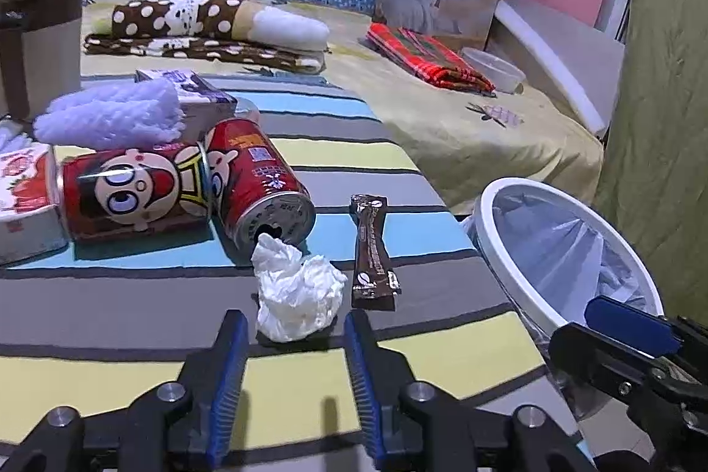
Hit the small milk carton at (20,223) sideways toward the farthest side edge of the frame. Which way is that, left or right? -> Right.
If the photo were rotated 180 degrees, which side would the small milk carton at (20,223) end up on, right or left? -> Right.
